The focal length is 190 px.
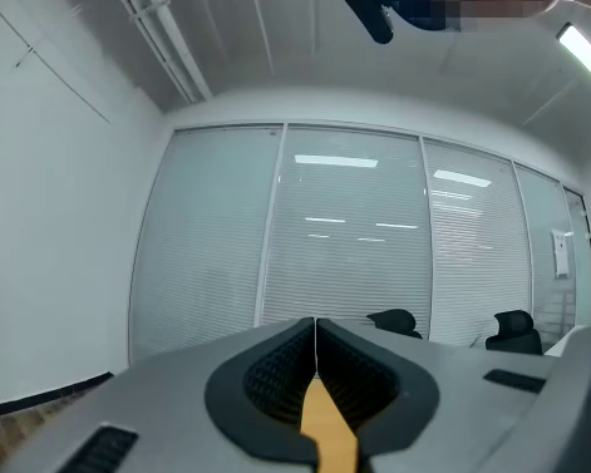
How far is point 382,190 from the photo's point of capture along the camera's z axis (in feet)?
3.85

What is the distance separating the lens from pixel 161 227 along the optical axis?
131.4 cm

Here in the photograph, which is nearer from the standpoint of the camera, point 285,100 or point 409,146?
point 409,146

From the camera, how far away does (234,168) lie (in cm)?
132.6

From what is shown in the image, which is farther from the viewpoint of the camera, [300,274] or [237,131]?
[237,131]

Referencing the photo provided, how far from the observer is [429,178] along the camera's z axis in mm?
1149

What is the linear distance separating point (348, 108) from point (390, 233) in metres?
1.09

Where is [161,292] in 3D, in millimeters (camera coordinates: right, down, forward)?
(-974, 412, 1219)

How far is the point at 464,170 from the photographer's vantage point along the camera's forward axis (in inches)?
44.53

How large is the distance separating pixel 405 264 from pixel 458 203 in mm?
652

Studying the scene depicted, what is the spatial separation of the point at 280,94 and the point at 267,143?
1.844 feet

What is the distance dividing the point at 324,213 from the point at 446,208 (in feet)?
2.91

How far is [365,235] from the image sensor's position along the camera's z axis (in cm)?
113.2

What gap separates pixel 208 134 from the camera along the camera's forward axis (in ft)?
4.68

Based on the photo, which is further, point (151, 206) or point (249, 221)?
point (151, 206)

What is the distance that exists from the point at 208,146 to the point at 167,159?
419mm

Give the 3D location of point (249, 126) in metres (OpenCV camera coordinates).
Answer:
(-0.390, -0.888, 1.386)

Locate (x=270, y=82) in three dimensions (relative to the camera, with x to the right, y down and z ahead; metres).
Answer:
(-0.268, -1.449, 1.478)

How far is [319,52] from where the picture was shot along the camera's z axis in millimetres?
1503

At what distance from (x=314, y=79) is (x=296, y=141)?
0.78 m

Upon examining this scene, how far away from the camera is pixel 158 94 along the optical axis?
4.623 feet
